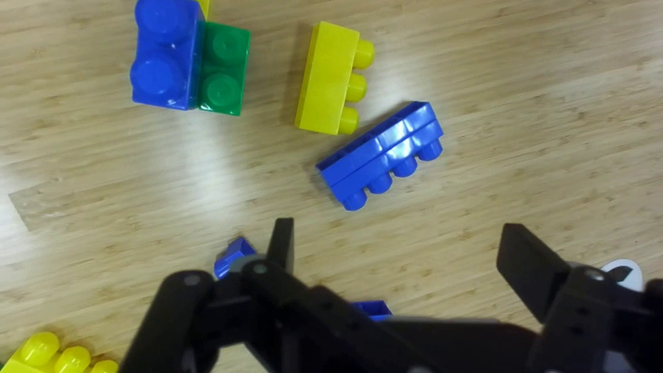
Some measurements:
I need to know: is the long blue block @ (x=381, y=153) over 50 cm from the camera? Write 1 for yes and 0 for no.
0
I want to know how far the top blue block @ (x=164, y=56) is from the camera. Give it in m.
Roughly 0.211 m from the viewpoint.
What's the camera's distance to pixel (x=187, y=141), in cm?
Somewhere near 35.1 cm.
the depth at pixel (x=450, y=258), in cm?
The depth is 45.6 cm.
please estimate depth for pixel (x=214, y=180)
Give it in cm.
About 36.5 cm from the camera.
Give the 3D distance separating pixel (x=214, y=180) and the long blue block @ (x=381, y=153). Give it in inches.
About 6.4 in apart.
